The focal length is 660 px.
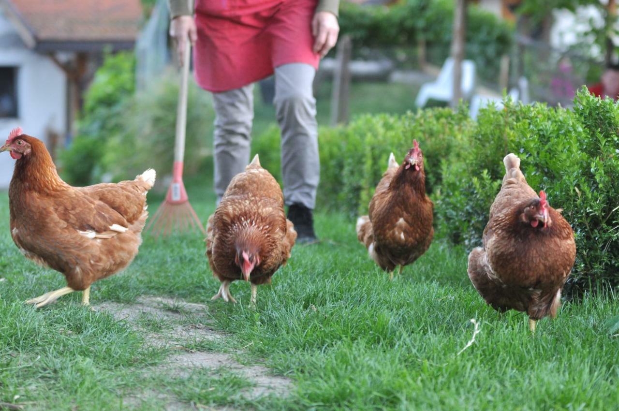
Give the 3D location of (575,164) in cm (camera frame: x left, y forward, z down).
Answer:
(-160, 397, -25)

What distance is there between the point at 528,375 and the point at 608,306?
1080mm

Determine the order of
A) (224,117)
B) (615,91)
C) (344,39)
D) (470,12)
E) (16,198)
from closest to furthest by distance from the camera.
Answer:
(16,198) < (224,117) < (615,91) < (344,39) < (470,12)

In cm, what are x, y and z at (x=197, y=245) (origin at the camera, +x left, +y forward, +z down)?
(96, 562, 34)

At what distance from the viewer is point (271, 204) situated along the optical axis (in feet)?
13.9

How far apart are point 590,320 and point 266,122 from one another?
17.8 meters

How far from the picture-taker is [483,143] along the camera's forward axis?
16.3 feet

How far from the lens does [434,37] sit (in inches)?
880

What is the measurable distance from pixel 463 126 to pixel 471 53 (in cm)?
1720

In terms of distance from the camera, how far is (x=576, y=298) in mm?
4027

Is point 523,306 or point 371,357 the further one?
point 523,306

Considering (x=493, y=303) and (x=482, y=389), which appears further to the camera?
(x=493, y=303)

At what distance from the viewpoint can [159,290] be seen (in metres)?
4.41

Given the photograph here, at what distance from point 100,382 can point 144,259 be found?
2494mm

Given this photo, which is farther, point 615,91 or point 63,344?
point 615,91

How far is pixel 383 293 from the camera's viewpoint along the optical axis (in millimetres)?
3738

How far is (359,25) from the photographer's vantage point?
22062mm

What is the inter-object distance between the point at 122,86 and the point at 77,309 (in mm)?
13737

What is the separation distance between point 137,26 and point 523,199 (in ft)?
61.0

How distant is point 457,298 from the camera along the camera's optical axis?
3.75 metres

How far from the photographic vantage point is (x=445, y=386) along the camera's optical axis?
8.55 feet

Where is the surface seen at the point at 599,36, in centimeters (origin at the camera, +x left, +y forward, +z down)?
(-471, 1070, -274)

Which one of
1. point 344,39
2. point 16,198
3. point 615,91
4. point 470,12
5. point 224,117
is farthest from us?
point 470,12
